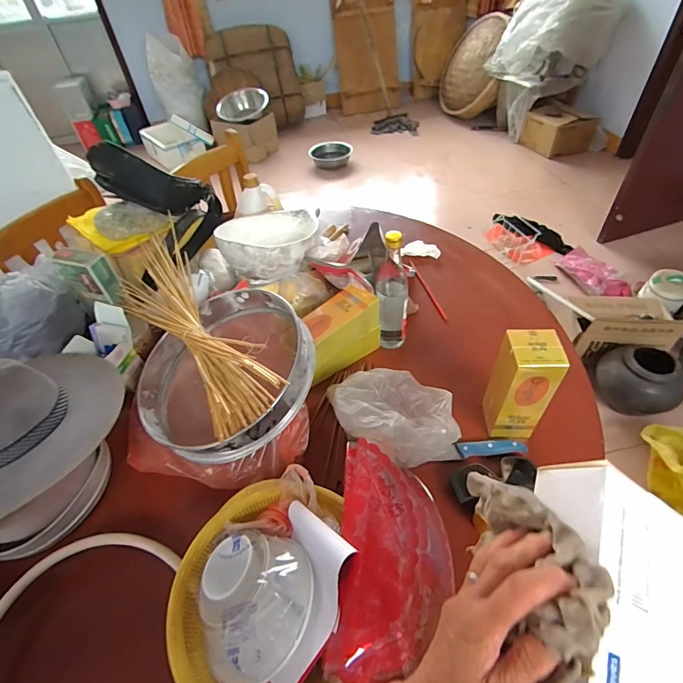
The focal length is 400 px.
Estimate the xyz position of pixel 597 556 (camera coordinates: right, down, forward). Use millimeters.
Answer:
(175, 147, 272)

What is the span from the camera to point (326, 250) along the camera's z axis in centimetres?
77.1

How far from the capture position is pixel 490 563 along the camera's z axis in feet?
0.941

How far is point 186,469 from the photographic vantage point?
0.669 meters

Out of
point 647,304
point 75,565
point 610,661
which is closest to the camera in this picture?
point 610,661

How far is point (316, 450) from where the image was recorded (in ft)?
2.354

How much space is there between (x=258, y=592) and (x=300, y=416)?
0.849 feet

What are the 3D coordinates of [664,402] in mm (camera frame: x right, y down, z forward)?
(1113, 212, 1370)

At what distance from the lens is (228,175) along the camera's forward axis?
55.52 inches

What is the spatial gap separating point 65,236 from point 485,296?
46.94 inches

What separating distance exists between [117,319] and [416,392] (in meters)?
0.592

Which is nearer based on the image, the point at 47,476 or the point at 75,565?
the point at 47,476

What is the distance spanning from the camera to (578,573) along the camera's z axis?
26.2 centimetres

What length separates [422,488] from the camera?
23.40 inches

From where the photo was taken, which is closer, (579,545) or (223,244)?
(579,545)

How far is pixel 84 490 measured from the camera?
0.642 metres

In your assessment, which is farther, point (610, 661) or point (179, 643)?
point (179, 643)

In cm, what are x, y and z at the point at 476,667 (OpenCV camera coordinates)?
(8.4, 20.4, 24.9)

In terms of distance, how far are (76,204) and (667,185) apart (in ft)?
8.170

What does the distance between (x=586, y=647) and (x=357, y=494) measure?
31.4 centimetres

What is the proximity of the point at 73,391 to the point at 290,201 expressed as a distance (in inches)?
85.91

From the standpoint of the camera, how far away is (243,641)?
1.406 ft

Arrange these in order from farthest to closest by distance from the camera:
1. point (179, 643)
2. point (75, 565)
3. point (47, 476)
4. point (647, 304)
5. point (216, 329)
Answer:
point (647, 304) → point (216, 329) → point (75, 565) → point (47, 476) → point (179, 643)
